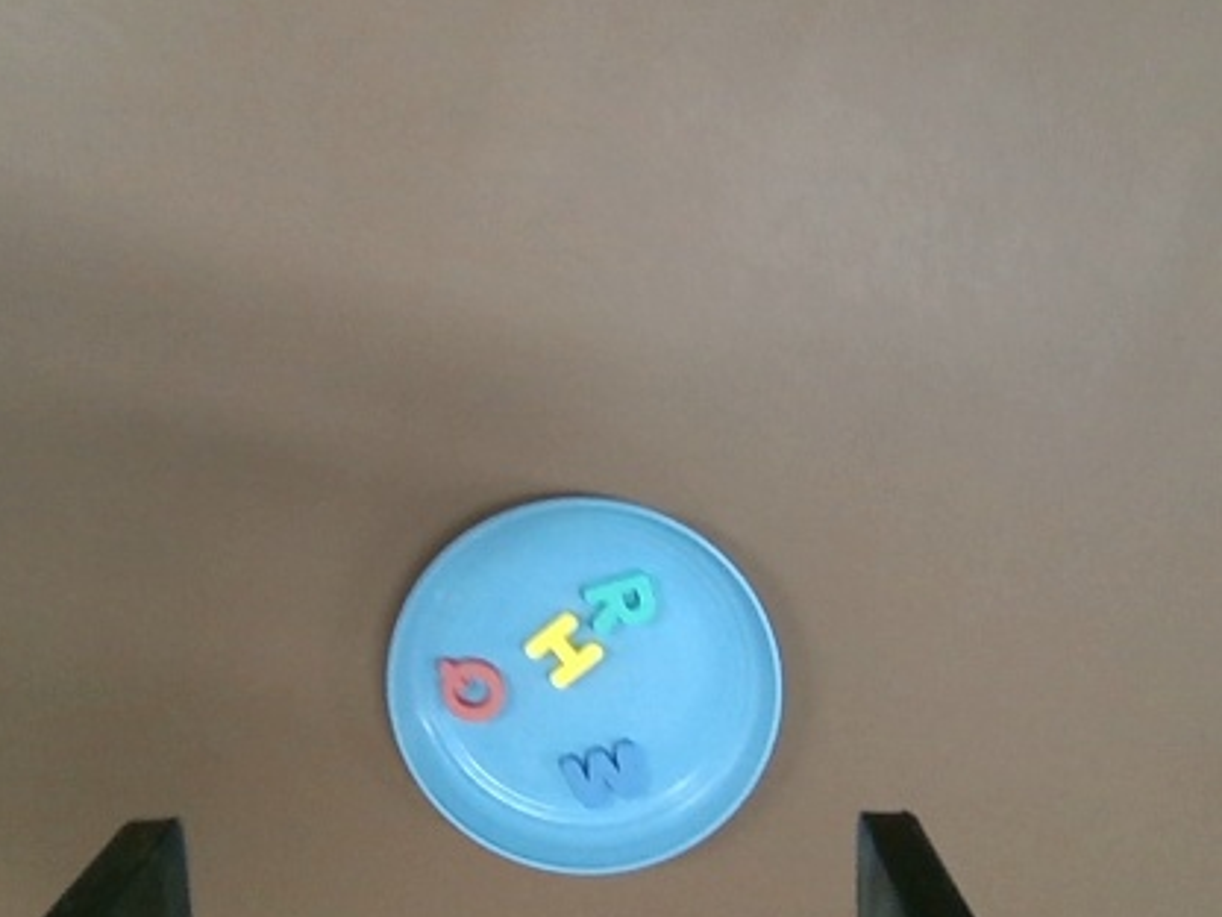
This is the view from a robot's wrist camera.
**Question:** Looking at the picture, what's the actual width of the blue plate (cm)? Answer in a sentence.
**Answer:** To fit around the blue plate, the fingers should spread 19.6 centimeters.

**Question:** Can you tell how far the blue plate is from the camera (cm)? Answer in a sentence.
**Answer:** In this image, the depth of the blue plate is roughly 58.4 centimeters.

